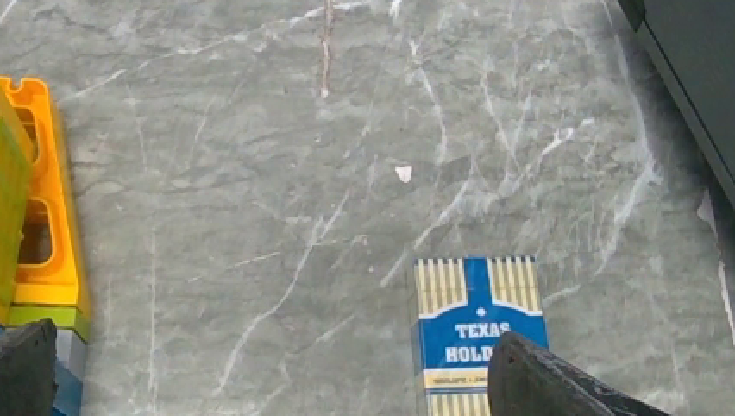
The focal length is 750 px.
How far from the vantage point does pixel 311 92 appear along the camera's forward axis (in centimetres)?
44.4

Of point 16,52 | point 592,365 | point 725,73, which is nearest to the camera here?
point 725,73

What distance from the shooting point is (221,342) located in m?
0.377

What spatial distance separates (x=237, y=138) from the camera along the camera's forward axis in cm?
42.5

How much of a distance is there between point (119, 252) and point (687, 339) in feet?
1.016

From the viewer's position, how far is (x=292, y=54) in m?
0.452

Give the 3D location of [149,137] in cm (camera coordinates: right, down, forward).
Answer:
(-12.5, -4.0, 41.8)

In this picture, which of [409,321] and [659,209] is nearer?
[409,321]

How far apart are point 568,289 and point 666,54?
0.132 meters

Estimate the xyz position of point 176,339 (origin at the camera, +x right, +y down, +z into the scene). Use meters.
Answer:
(-0.099, 0.068, 0.375)

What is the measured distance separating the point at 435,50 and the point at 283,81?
96 mm

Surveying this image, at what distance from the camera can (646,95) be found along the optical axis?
47.4 cm

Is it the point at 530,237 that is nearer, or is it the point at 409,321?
the point at 409,321

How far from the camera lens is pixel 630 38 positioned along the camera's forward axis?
1.611ft

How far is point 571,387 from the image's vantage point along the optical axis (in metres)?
0.110

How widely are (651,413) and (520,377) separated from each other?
0.095 ft

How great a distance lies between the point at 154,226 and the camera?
397 mm

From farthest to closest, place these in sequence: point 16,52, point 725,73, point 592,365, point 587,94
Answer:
point 587,94 > point 16,52 > point 592,365 > point 725,73

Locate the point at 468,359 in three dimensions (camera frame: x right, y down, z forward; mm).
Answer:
(49, 76, 371)

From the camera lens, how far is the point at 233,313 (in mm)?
384

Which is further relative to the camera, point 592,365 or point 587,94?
point 587,94

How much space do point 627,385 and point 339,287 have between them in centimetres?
16.0

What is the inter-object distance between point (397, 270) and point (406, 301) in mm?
18
